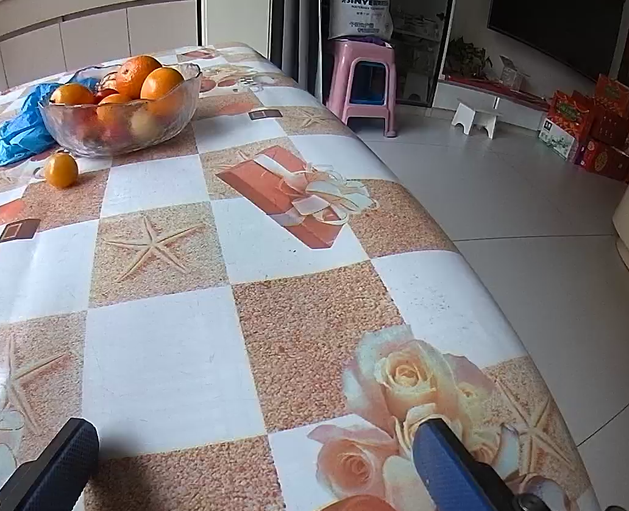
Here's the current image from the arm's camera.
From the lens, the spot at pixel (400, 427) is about 11.2cm away.
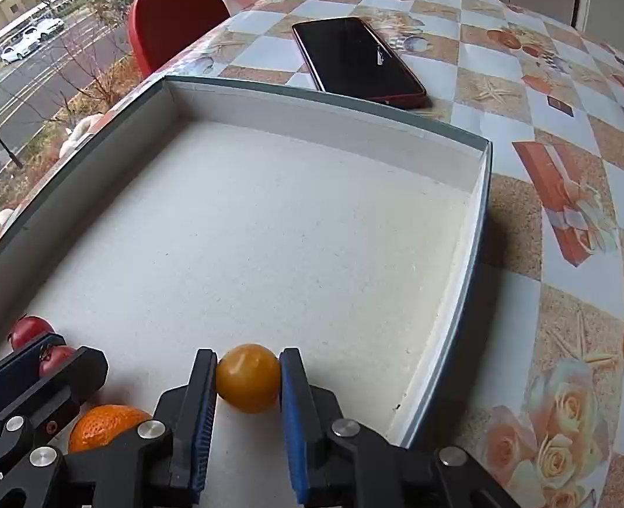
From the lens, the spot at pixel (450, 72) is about 25.4cm away.
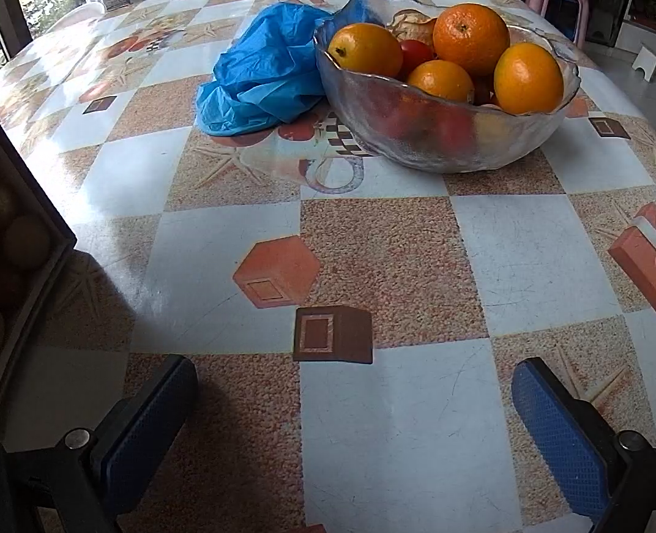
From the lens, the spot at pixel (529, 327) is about 11.8cm away.
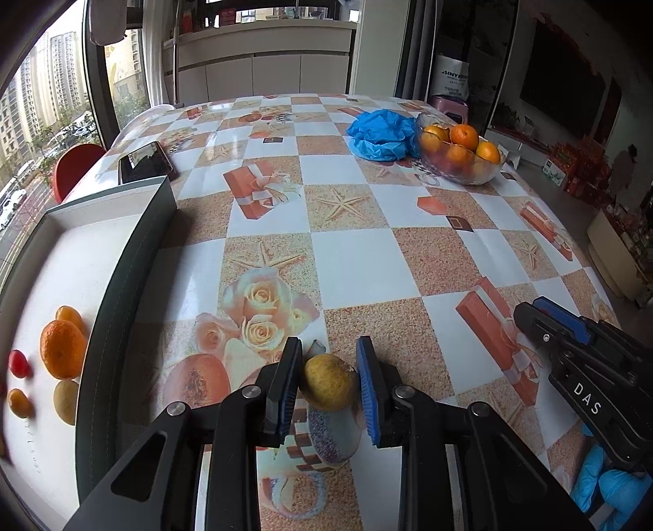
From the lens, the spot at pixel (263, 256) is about 16.7cm away.
